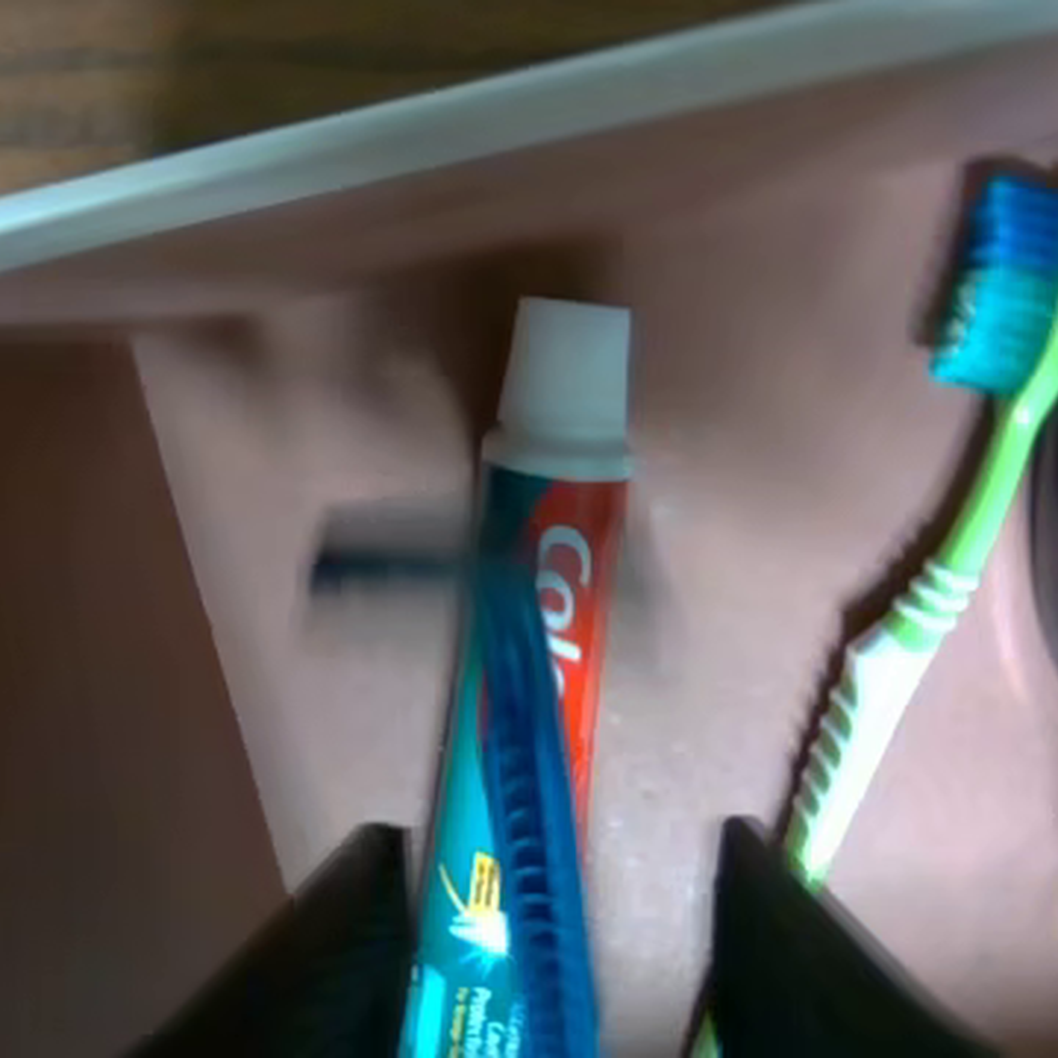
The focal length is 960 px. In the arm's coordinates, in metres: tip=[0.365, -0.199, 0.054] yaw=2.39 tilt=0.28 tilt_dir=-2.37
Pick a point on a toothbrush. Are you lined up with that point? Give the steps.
Toothbrush: pixel (1030, 268)
Going straight down, the gripper lands at: (524, 667)
Gap right in the image ≈ 0.072 m
Gap up in the image ≈ 0.063 m
Image right, in the arm's axes = (cos(yaw), sin(yaw)) = (cos(2.39), sin(2.39)) = (-0.731, 0.683)
Image up, in the arm's axes = (-sin(yaw), cos(yaw)) = (-0.683, -0.731)
Move = gap right · image right + gap up · image up = 0.072 · (-0.731, 0.683) + 0.063 · (-0.683, -0.731) = (-0.096, 0.003) m
New position = tip + move = (0.365, -0.199) + (-0.096, 0.003) = (0.269, -0.196) m
Distance to move = √((-0.096)² + 0.003²) = 0.096 m
Lined up (within 0.02 m)? 0.096 ≥ 0.02, so no
